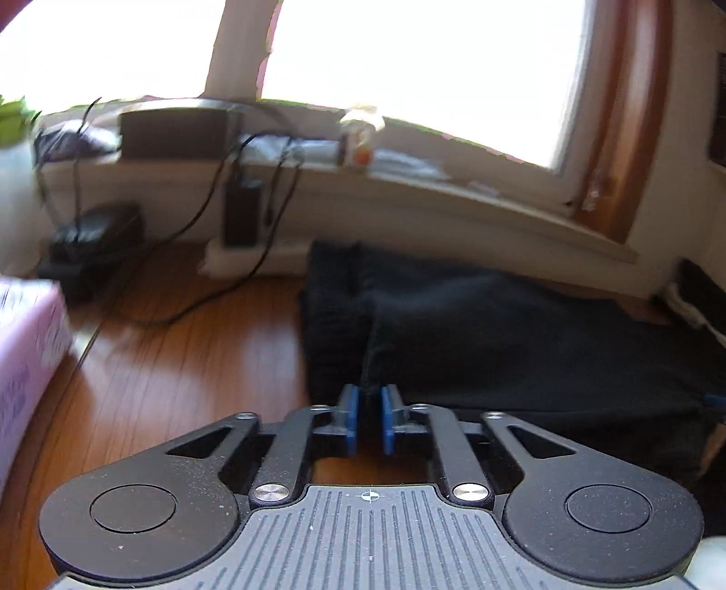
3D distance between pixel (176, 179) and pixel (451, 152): 0.415 metres.
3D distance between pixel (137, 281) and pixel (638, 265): 0.950 metres.
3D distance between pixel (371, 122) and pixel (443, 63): 0.233 metres.
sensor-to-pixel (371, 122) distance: 0.352 metres.
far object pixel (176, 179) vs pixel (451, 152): Pixel (451, 152).
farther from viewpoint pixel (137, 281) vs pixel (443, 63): Pixel (443, 63).
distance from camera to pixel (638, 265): 0.625 metres.
